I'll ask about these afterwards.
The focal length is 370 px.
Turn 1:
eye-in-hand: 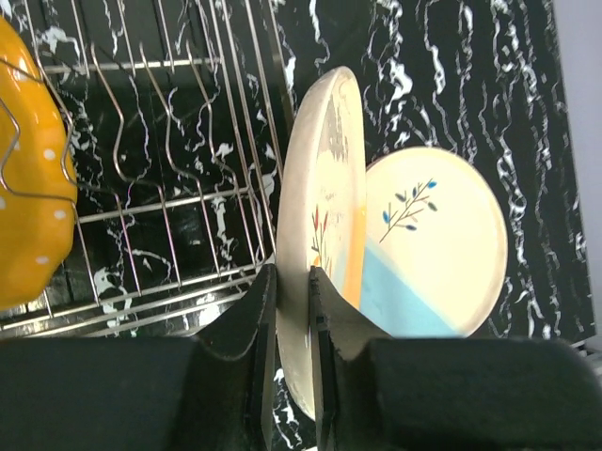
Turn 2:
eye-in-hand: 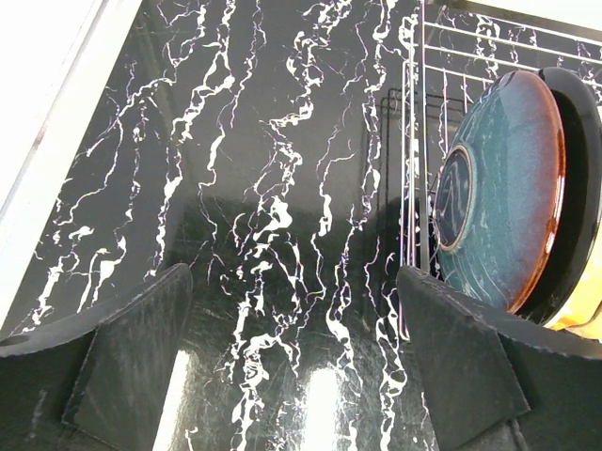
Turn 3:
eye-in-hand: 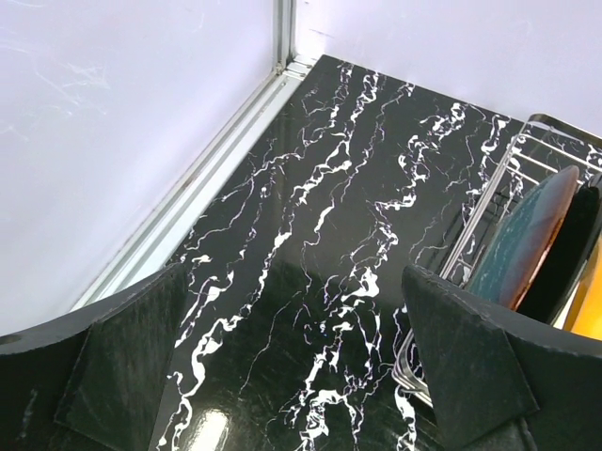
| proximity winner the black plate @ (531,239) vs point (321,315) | the black plate @ (531,239) |
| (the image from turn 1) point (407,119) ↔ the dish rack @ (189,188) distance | 24 centimeters |
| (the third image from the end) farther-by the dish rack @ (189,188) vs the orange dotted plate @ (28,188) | 7 centimeters |
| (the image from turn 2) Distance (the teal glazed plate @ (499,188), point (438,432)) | 19 centimeters |
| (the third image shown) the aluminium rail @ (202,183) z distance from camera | 53 centimeters |
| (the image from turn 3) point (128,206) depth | 48 centimeters |
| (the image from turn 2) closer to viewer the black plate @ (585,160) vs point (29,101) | the black plate @ (585,160) |
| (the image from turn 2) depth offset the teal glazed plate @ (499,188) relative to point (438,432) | 14 centimeters |
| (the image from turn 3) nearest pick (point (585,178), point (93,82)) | point (93,82) |
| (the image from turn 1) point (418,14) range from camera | 40 centimeters |
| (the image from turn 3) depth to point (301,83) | 65 centimeters |
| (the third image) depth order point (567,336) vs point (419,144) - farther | point (419,144) |
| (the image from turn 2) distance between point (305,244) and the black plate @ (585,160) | 26 centimeters |
